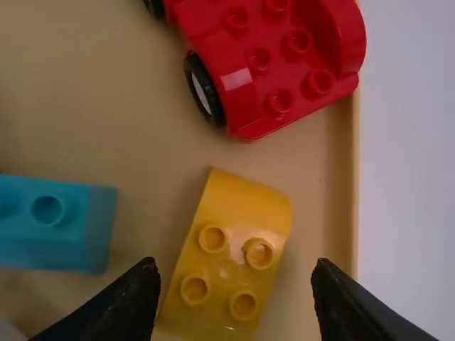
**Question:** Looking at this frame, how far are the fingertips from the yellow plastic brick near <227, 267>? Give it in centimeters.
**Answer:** About 0.5 centimeters.

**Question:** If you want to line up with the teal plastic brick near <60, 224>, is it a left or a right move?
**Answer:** Left.

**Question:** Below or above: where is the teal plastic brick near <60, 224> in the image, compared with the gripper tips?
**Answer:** Above.

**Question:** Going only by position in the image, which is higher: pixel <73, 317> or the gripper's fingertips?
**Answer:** The gripper's fingertips.

